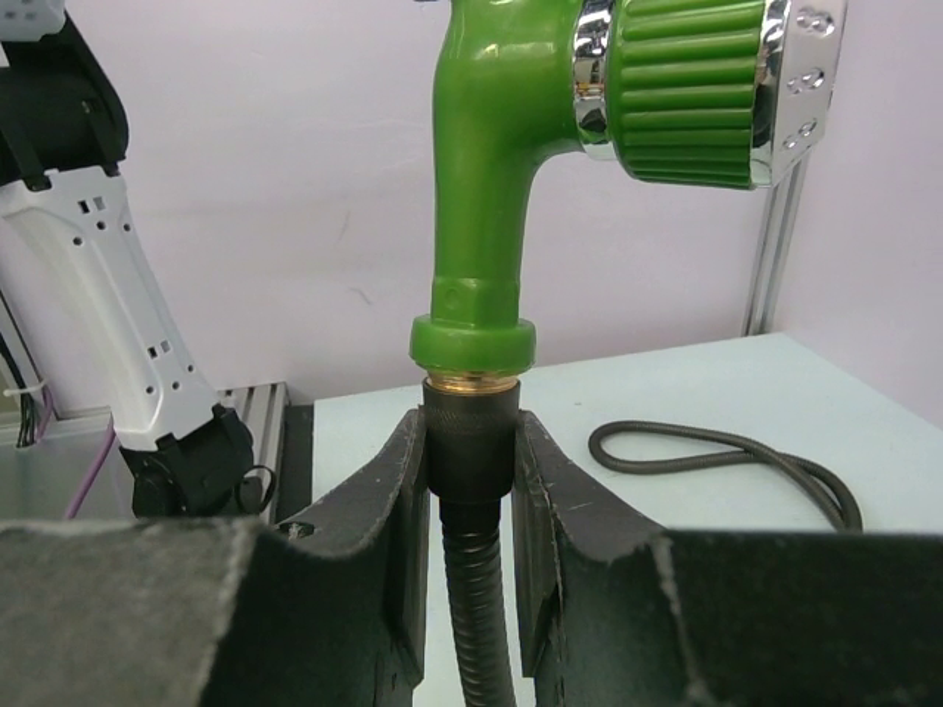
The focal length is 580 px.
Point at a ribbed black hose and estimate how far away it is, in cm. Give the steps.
Pixel: (473, 548)
Endpoints: (451, 610), (502, 605)
Apparent size = √((502 - 451)² + (610 - 605)²) = 51 px
Physical size ≈ 1.2 cm
Distance = focal length · physical size / apparent size = 580 · 1.2 / 51 = 13.6 cm
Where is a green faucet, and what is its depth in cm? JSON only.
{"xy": [699, 92], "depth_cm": 9.4}
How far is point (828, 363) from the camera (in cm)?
78.8
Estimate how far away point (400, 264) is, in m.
0.76
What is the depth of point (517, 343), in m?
0.13
